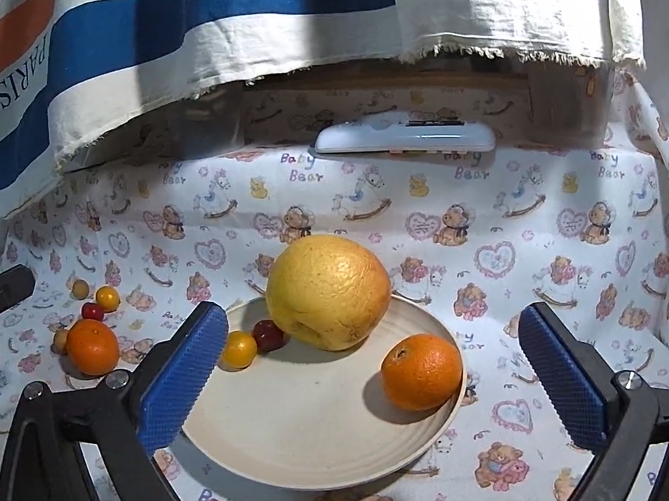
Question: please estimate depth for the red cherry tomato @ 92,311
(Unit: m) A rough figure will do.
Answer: 0.26 m

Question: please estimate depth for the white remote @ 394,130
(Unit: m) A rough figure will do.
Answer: 0.26 m

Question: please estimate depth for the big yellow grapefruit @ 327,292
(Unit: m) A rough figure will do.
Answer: 0.22 m

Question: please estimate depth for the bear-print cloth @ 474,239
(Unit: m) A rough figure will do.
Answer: 0.29 m

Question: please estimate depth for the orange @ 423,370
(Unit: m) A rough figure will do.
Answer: 0.18 m

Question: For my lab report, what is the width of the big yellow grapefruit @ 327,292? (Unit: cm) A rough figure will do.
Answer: 9 cm

